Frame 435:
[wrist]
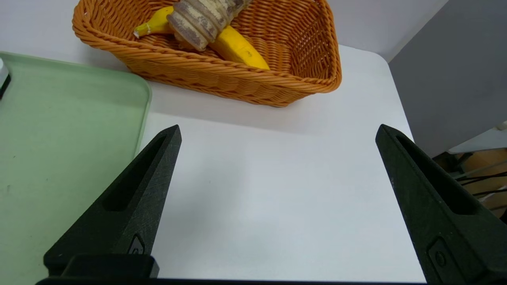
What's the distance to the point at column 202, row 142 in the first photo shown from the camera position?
Around 31.6 centimetres
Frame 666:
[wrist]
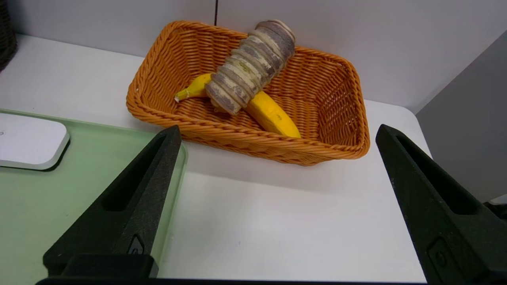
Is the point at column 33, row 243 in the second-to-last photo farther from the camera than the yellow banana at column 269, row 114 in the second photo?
Nope
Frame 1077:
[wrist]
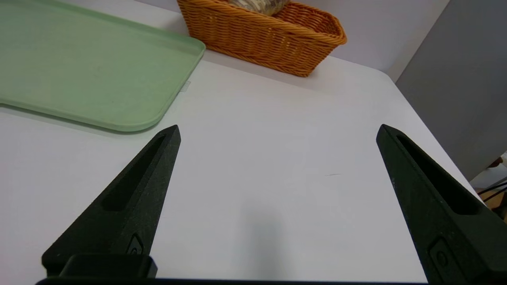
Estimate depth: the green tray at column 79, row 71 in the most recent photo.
Around 31.4 centimetres
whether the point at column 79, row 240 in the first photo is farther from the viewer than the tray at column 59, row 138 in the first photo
Nope
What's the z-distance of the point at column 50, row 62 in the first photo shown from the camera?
Around 30.3 centimetres
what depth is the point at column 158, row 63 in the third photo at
Around 37.7 centimetres
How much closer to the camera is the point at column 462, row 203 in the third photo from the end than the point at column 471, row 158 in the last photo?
65.9 centimetres
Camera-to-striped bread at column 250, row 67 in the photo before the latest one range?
Around 34.2 centimetres
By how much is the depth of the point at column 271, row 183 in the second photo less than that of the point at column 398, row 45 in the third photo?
23.2 centimetres
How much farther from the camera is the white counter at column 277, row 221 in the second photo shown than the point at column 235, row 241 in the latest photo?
12.6 centimetres
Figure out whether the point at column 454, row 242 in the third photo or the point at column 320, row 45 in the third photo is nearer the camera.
The point at column 454, row 242 in the third photo
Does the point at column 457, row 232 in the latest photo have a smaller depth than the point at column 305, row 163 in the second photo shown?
Yep
